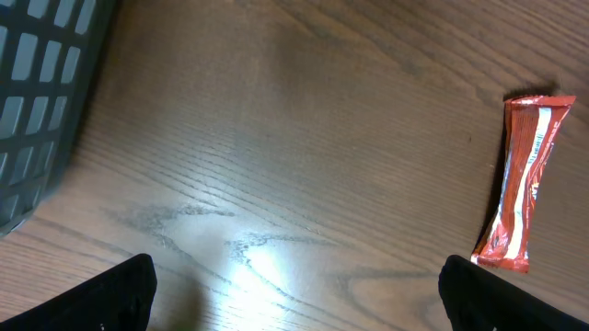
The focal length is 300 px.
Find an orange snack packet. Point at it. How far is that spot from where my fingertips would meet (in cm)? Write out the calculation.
Where the fingertips would meet: pixel (293, 271), depth ≈ 9.5 cm
Orange snack packet: pixel (535, 113), depth ≈ 27.5 cm
Forward = object depth - fingertip depth = 27.5 - 9.5 = 18.0 cm
Right of the fingertips ≈ 22.3 cm
Down from the fingertips ≈ -8.3 cm
Distance = √(forward² + right² + down²) = √(18.0² + 22.3² + (-8.3)²) = 29.8 cm
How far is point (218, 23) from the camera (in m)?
0.259
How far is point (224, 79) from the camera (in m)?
0.268
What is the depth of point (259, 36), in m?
0.263
